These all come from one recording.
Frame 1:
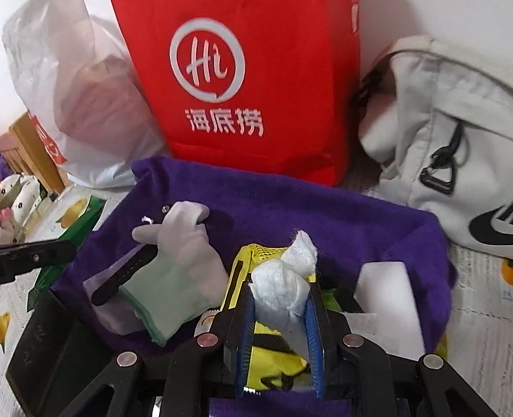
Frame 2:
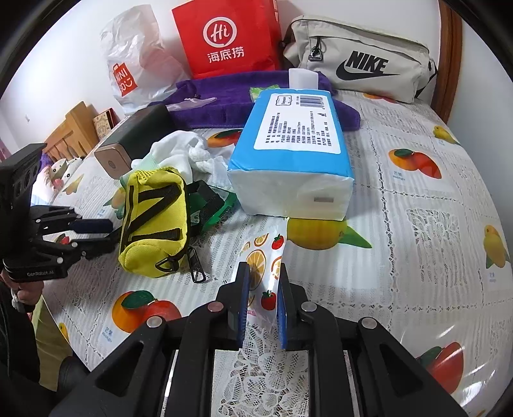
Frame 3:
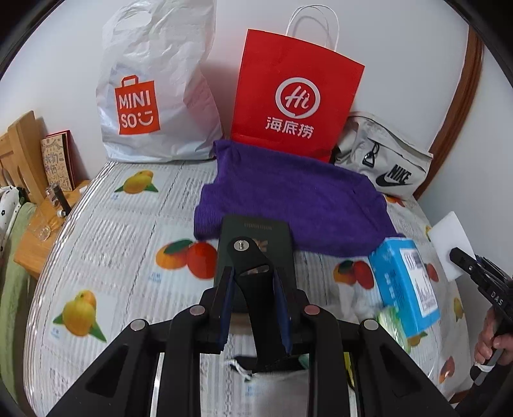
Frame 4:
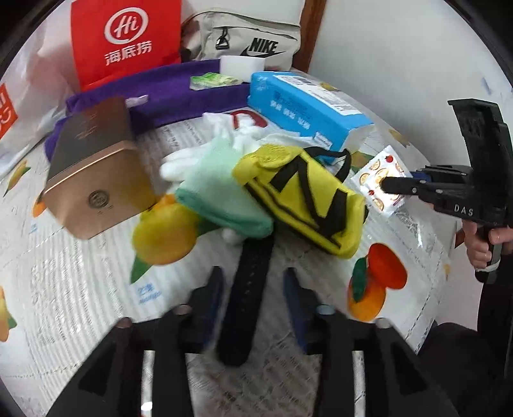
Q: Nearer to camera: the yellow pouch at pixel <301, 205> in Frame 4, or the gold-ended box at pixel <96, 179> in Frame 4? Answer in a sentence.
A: The nearer to the camera, of the yellow pouch at pixel <301, 205> in Frame 4 and the gold-ended box at pixel <96, 179> in Frame 4, is the gold-ended box.
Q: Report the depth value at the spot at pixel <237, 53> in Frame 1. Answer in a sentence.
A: The spot at pixel <237, 53> in Frame 1 appears at a camera distance of 19.1 centimeters.
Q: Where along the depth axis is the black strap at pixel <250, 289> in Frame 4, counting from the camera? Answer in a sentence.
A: The estimated depth of the black strap at pixel <250, 289> in Frame 4 from the camera is 12.2 centimeters.
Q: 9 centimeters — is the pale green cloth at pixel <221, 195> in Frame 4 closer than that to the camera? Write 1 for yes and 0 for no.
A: 0
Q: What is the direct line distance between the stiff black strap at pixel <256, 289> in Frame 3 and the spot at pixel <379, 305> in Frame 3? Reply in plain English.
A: Straight-line distance, the stiff black strap at pixel <256, 289> in Frame 3 to the spot at pixel <379, 305> in Frame 3: 24.8 centimeters.
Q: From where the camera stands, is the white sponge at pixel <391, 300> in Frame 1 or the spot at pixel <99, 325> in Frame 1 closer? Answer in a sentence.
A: Of the white sponge at pixel <391, 300> in Frame 1 and the spot at pixel <99, 325> in Frame 1, the shallower in depth is the white sponge at pixel <391, 300> in Frame 1.
